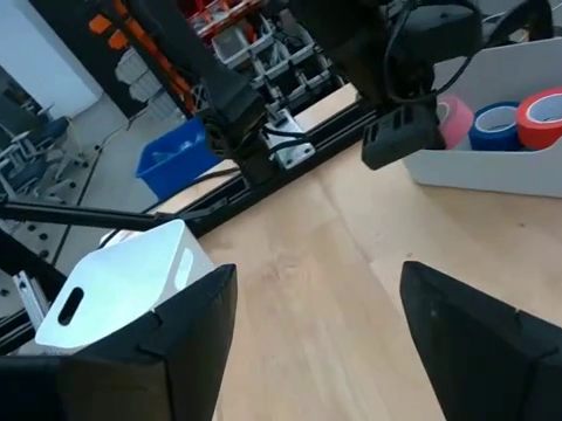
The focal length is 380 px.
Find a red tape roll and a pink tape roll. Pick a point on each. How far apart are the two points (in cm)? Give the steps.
Red tape roll: pixel (559, 110), depth ≈ 35.1 cm
Pink tape roll: pixel (456, 112), depth ≈ 37.8 cm
Difference in the image plane ≈ 8.5 cm
Depth difference = 37.8 − 35.1 = 2.7 cm
Total distance = √(difference in the image plane² + depth difference²) = √(8.5² + 2.7²) = 8.9 cm
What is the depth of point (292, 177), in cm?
55.8
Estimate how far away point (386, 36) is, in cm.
29.7
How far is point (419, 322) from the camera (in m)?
0.09
